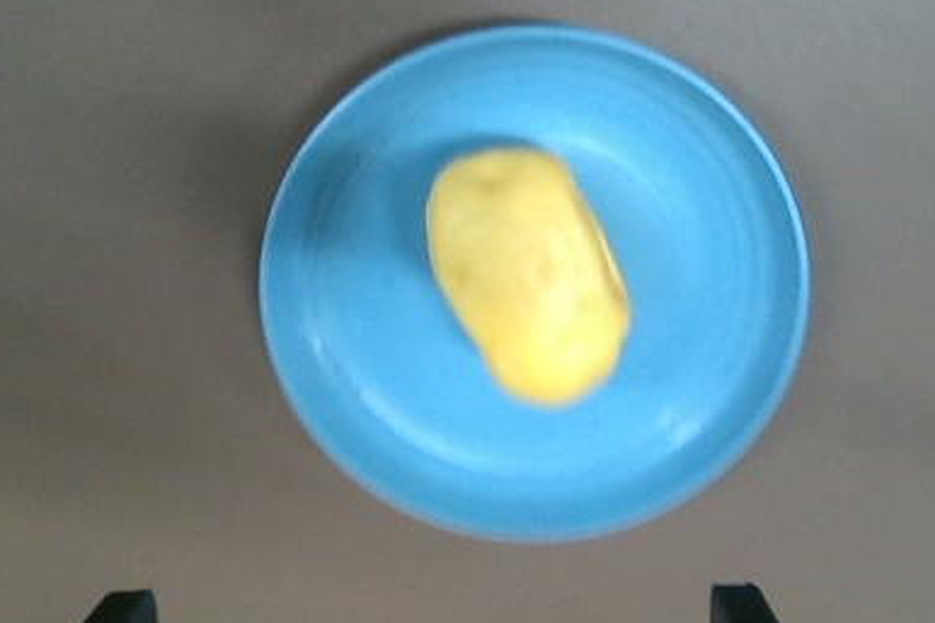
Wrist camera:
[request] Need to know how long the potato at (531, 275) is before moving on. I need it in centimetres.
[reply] 8.9
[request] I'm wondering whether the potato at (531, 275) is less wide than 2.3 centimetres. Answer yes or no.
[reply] No
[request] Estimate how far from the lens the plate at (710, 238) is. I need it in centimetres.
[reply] 34.0
